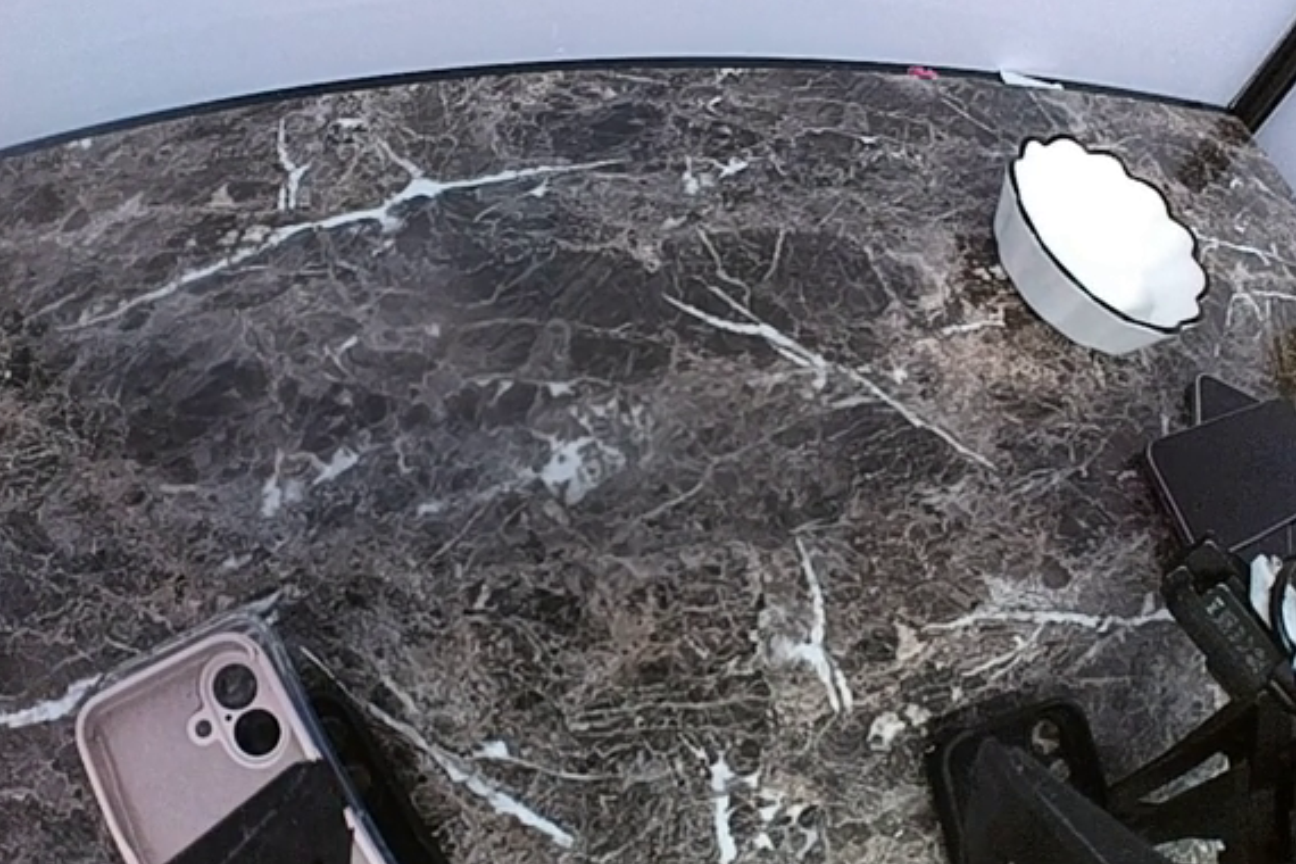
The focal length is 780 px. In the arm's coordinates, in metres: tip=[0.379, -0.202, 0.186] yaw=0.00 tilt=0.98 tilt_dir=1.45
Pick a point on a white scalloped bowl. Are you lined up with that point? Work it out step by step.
White scalloped bowl: pixel (1101, 262)
Where the gripper would land if lowered straight down: (571, 819)
Gap right in the picture ≈ 0.296 m
Gap up in the picture ≈ 0.273 m
Picture right, in the arm's axes = (cos(yaw), sin(yaw)) = (cos(0.00), sin(0.00)) = (1.000, 0.000)
Picture up, in the arm's axes = (-sin(yaw), cos(yaw)) = (0.000, 1.000)
Move = gap right * picture right + gap up * picture up = 0.296 * (1.000, 0.000) + 0.273 * (0.000, 1.000) = (0.296, 0.273) m
New position = tip + move = (0.379, -0.202) + (0.296, 0.273) = (0.675, 0.071) m
Length of the move = sqrt(0.296^2 + 0.273^2) = 0.403 m
Lined up (within 0.02 m)? 0.403 >= 0.02, so no
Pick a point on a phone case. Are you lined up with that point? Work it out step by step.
Phone case: pixel (183, 744)
Where the gripper would land if lowered straight down: (571, 819)
Gap right in the picture ≈ -0.130 m
Gap up in the picture ≈ 0.010 m
Picture right, in the arm's axes = (cos(yaw), sin(yaw)) = (cos(0.00), sin(0.00)) = (1.000, 0.000)
Picture up, in the arm's axes = (-sin(yaw), cos(yaw)) = (0.000, 1.000)
Move = gap right * picture right + gap up * picture up = -0.130 * (1.000, 0.000) + 0.010 * (0.000, 1.000) = (-0.130, 0.010) m
New position = tip + move = (0.379, -0.202) + (-0.130, 0.010) = (0.249, -0.192) m
Length of the move = sqrt((-0.130)^2 + 0.010^2) = 0.130 m
Lined up (within 0.02 m)? 0.130 >= 0.02, so no
